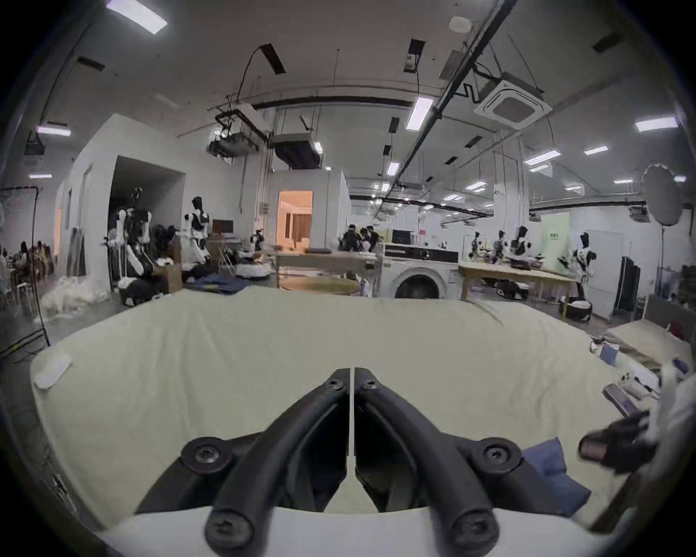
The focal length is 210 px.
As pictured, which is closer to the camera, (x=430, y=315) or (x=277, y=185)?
(x=430, y=315)

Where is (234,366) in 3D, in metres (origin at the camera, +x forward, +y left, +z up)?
(0.368, 0.240, -0.185)

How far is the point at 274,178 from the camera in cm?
592.8

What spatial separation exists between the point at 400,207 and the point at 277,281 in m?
6.85

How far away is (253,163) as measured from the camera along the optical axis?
5.16 meters

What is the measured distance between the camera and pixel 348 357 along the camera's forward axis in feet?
1.53

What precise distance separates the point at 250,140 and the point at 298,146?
152.7 centimetres

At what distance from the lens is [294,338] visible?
536mm

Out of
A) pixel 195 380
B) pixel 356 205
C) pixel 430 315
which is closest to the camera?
pixel 195 380

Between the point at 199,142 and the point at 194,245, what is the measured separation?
11.932 feet

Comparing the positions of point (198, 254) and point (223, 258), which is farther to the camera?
point (223, 258)

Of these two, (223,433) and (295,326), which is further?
(295,326)

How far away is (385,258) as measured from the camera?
4.624 feet

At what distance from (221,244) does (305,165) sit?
11.580 feet

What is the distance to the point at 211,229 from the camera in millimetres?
4385

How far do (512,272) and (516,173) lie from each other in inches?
249.94

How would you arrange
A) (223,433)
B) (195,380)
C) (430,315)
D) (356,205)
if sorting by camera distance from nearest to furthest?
(223,433)
(195,380)
(430,315)
(356,205)

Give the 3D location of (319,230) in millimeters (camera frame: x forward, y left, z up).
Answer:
(6218, 900, 1522)

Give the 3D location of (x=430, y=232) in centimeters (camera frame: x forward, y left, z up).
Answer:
(735.3, -312.1, 176.7)

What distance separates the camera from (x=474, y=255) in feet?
19.26

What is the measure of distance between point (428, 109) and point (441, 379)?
4.18 metres

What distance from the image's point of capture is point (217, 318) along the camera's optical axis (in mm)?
575

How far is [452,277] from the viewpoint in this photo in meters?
1.41
